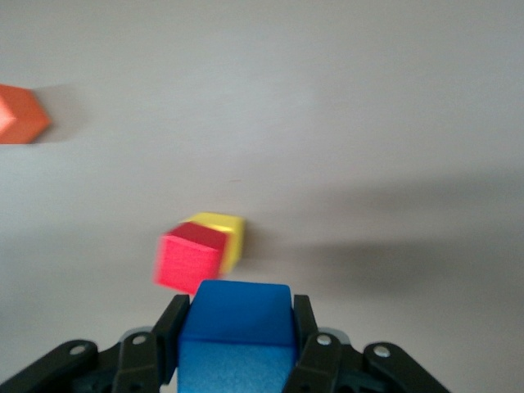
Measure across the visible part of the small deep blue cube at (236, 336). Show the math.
Real span ≈ 4.6 cm
Opposite edges: (179, 336), (295, 336)
Apparent span = 295 − 179 = 116 px
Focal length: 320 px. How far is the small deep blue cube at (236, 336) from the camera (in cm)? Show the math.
Distance from the camera = focal length × real span / apparent span = 320 × 4.6 / 116 = 12.7 cm
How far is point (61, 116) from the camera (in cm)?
38.0
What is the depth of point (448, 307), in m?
0.334
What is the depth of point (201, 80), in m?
0.342
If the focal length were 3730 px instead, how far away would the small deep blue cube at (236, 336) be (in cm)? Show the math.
Distance from the camera = focal length × real span / apparent span = 3730 × 4.6 / 116 = 147.9 cm
